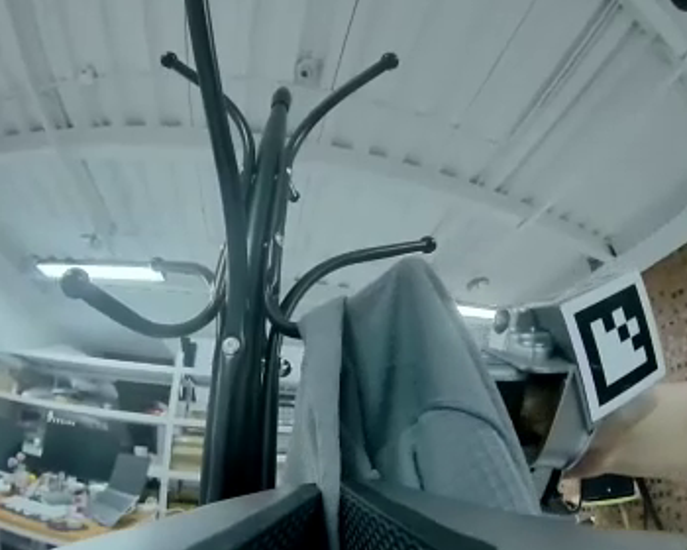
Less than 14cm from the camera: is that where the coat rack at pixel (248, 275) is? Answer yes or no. No.
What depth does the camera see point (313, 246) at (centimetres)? ~253.2cm.
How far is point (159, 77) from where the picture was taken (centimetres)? ~127.4cm.
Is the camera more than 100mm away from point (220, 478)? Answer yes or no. Yes.
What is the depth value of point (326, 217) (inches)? ~88.3in.
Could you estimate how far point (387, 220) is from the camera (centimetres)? ~230.1cm.
